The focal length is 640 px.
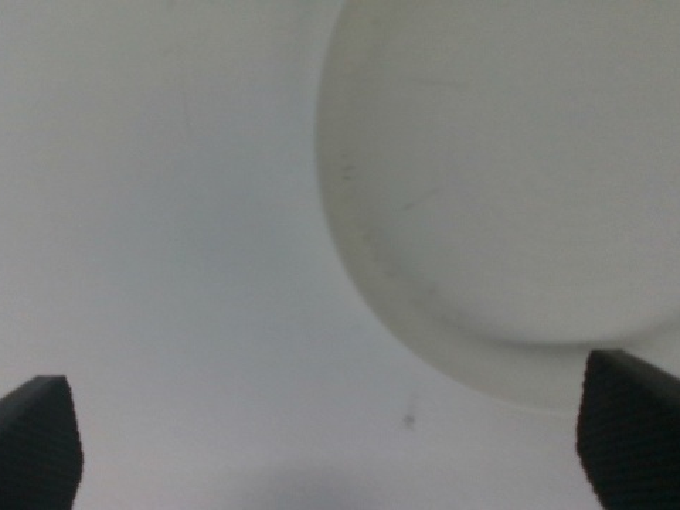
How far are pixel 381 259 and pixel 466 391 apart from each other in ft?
0.20

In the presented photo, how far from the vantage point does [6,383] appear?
0.23m

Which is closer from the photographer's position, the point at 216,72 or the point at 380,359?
the point at 216,72

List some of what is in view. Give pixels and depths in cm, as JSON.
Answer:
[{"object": "white bowl", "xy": [541, 184], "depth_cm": 22.4}]

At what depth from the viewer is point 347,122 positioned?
21.7 centimetres

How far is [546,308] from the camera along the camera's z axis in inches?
9.23

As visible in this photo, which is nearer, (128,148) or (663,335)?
(128,148)

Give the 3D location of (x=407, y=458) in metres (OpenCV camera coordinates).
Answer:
(0.026, 0.078, 0.247)

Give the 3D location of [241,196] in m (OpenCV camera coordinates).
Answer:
(-0.034, -0.020, 0.221)

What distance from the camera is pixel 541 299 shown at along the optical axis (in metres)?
0.23

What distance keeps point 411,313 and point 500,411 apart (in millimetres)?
52

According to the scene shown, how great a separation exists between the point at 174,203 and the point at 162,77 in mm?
42

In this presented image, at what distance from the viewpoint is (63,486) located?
0.11 m

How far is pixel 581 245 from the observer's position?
0.23 meters

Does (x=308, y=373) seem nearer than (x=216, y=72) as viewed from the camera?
No

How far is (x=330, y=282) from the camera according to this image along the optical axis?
23.0 cm

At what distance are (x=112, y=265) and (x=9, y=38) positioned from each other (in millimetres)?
82

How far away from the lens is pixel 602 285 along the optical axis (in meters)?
0.23
